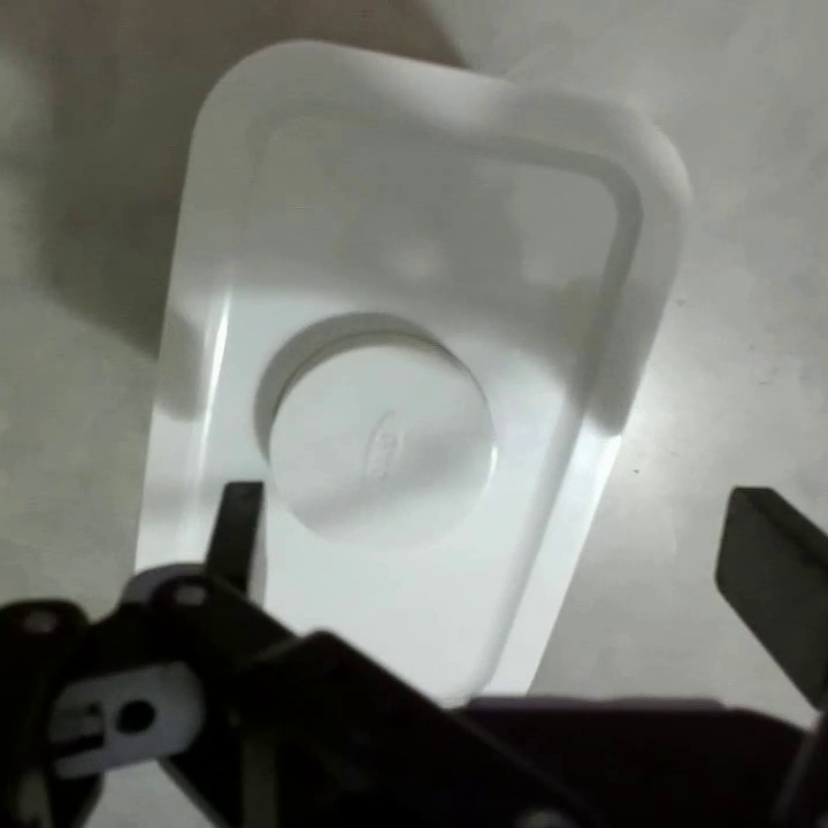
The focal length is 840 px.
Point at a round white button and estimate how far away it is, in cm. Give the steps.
Location: (380, 432)
Edge pixels: (273, 421), (493, 458)
Apparent size = √((493 − 273)² + (458 − 421)²) = 223 px
True size ≈ 5.1 cm
Distance = focal length × true size / apparent size = 840 × 5.1 / 223 = 19.2 cm
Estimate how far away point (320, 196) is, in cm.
17.7
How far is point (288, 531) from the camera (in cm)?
20.5
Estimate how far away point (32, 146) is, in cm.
33.0
